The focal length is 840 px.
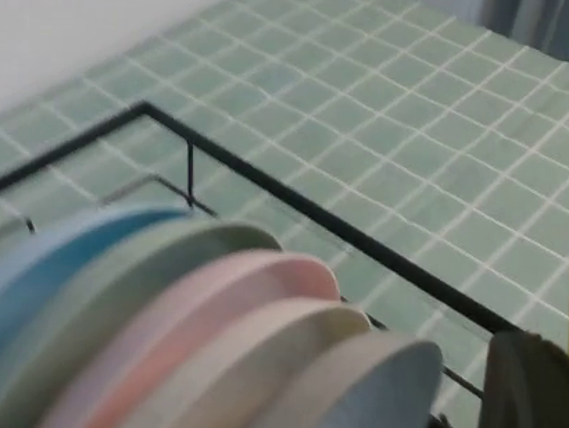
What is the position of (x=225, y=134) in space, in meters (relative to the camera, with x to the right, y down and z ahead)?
(-0.049, -0.066, 0.693)

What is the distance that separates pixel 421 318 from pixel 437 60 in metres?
0.307

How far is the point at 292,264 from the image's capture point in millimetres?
327

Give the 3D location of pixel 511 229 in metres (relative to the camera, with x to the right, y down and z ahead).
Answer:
(0.164, 0.012, 0.614)

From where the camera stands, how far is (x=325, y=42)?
0.794 m

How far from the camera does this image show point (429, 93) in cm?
73.4

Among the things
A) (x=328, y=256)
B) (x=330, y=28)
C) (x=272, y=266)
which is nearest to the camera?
(x=272, y=266)

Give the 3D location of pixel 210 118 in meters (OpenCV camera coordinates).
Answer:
(-0.063, -0.081, 0.709)

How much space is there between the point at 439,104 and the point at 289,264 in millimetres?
433

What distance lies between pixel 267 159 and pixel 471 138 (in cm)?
16.8

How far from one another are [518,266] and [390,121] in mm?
179

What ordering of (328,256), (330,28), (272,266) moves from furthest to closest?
1. (330,28)
2. (328,256)
3. (272,266)

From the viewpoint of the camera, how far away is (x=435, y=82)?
0.746 metres

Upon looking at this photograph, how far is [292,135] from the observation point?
692 mm

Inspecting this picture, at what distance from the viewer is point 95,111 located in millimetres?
711

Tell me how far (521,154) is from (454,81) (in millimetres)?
109

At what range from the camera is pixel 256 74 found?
75.7 cm

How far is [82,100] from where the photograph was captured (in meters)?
0.723

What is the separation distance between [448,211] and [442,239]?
0.030 meters

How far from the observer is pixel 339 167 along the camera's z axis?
2.174ft

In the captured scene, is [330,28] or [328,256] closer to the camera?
[328,256]

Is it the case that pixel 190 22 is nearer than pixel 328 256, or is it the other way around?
pixel 328 256
